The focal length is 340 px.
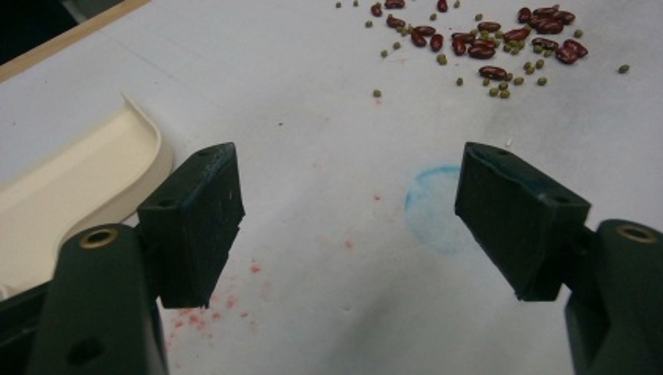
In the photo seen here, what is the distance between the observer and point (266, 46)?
27.3cm

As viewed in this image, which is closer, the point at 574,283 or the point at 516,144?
the point at 574,283

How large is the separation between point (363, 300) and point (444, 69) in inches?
6.26

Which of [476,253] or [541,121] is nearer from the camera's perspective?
[476,253]

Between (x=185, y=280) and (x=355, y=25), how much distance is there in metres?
0.249

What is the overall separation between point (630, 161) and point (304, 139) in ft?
0.546

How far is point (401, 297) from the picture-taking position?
0.142 meters

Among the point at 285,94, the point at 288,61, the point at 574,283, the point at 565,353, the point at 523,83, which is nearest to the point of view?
the point at 574,283

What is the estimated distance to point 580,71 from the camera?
0.200 metres

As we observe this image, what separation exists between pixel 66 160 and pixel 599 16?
1.225 ft

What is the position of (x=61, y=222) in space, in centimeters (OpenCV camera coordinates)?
(-15.6, 2.1, 19.6)

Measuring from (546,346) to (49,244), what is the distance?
24.7 centimetres

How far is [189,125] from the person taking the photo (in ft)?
0.753

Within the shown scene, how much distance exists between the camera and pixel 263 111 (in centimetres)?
22.6

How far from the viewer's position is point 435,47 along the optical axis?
9.08 inches

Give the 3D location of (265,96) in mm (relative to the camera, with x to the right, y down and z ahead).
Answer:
(-45, -63, 235)

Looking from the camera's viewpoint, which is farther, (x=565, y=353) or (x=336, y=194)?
(x=336, y=194)

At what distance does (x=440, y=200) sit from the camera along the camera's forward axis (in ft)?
0.542

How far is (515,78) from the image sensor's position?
202 millimetres

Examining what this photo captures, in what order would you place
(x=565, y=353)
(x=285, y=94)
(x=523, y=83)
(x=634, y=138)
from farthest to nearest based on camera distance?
(x=285, y=94)
(x=523, y=83)
(x=634, y=138)
(x=565, y=353)

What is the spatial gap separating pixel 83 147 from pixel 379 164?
203mm

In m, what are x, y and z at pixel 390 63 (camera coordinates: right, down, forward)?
(0.042, -0.085, 0.233)

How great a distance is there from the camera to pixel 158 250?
7.4 cm
